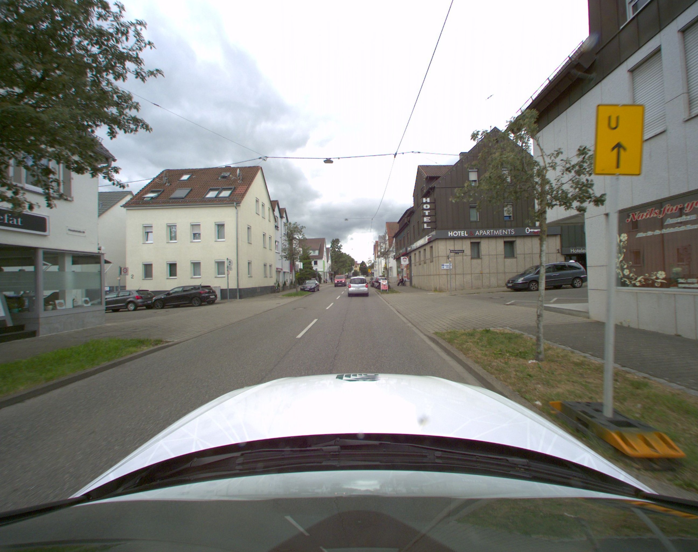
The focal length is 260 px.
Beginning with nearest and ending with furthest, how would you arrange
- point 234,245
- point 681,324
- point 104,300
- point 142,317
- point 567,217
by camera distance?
point 681,324 → point 567,217 → point 104,300 → point 142,317 → point 234,245

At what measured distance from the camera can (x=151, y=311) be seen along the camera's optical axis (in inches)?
634

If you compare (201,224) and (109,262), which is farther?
(201,224)

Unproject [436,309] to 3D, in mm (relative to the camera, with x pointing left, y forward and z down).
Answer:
(-3615, 11465, 1495)

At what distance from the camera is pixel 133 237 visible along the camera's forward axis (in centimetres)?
2101

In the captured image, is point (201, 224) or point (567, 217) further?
point (201, 224)

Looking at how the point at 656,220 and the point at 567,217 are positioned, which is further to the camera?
the point at 567,217

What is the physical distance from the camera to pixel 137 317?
12.8m

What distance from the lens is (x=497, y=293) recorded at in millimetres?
17180

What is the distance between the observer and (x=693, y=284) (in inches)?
199

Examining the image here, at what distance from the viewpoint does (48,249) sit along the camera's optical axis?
25.9ft

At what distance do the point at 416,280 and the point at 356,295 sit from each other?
932 cm

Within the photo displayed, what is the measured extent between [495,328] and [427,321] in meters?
2.15

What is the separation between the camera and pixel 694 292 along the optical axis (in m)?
5.01

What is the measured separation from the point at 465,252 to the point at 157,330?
19630mm

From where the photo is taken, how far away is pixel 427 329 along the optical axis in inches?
292

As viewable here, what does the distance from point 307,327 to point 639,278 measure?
851cm

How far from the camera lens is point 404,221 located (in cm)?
3668

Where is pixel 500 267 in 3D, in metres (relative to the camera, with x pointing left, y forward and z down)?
(-11.46, 20.43, -0.51)

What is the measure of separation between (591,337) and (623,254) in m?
2.84

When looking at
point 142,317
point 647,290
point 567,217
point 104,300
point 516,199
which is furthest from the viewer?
point 142,317

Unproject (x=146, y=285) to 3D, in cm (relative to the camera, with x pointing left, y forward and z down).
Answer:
(1656, 2088, 85)

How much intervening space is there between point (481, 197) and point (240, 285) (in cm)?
1976
